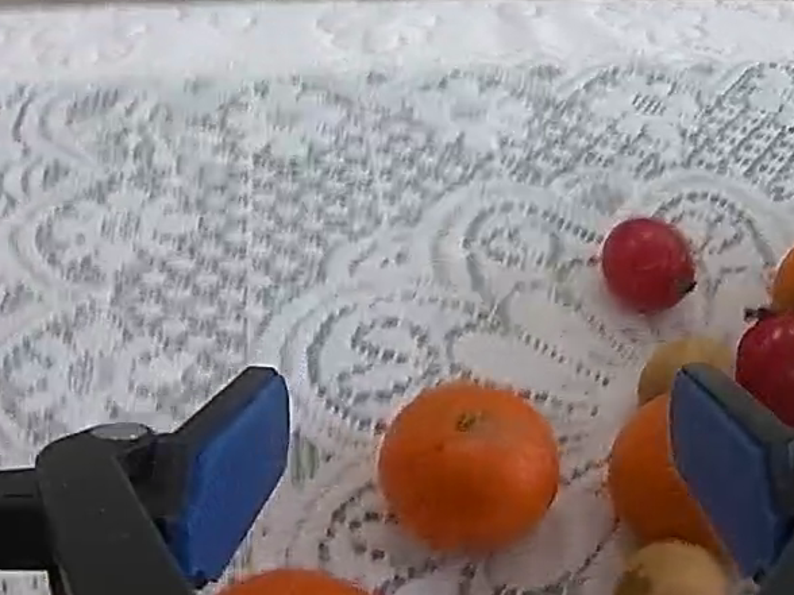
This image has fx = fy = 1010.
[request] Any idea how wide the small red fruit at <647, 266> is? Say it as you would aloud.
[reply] three centimetres
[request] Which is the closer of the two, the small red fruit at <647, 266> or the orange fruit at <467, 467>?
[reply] the orange fruit
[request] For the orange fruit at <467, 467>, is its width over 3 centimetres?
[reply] yep
